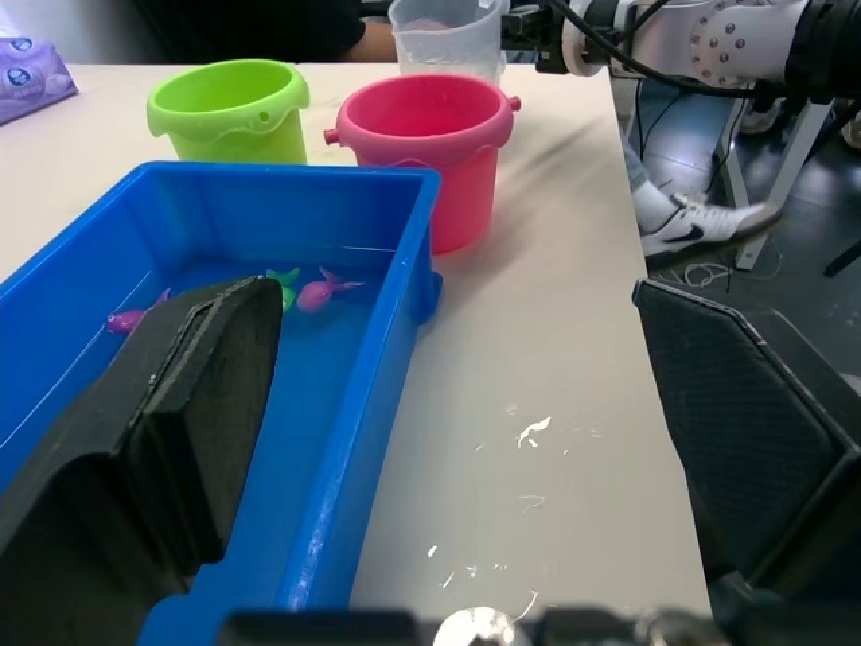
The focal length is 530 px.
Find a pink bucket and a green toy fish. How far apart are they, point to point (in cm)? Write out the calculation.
Pink bucket: pixel (444, 121), depth ≈ 37.3 cm
Green toy fish: pixel (291, 275), depth ≈ 33.9 cm
Difference across the image ≈ 15.0 cm
Depth difference = 37.3 − 33.9 = 3.4 cm
Straight-line distance = √(difference across the image² + depth difference²) = √(15.0² + 3.4²) = 15.4 cm
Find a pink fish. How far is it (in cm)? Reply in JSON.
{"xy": [315, 295], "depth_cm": 32.5}
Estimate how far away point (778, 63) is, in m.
0.311
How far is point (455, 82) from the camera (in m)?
0.360
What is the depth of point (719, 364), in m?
0.073
